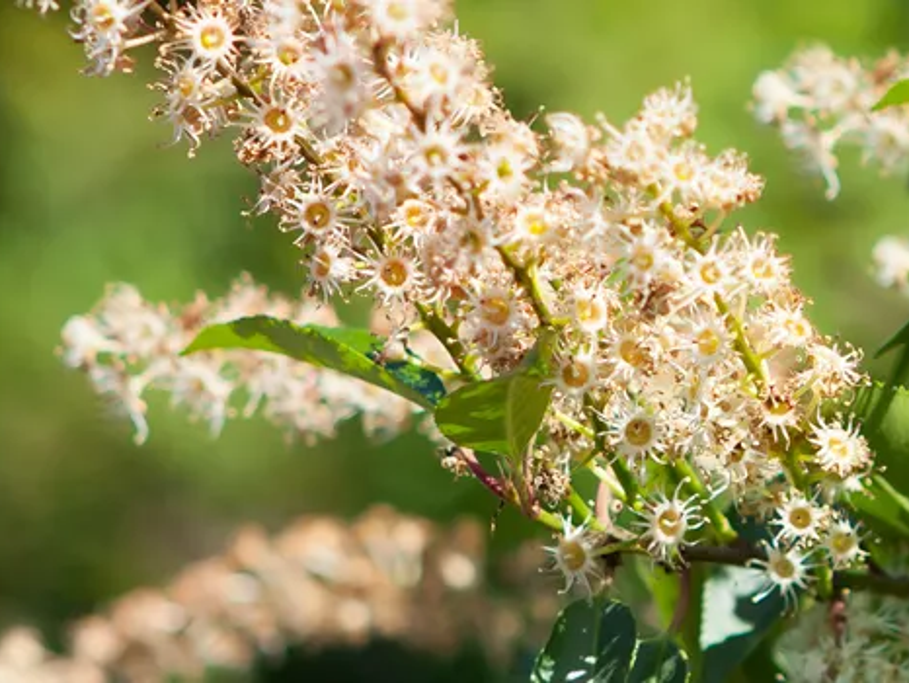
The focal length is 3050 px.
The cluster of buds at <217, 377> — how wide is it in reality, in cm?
2.7 cm
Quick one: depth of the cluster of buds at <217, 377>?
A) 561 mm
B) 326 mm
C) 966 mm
A) 561 mm
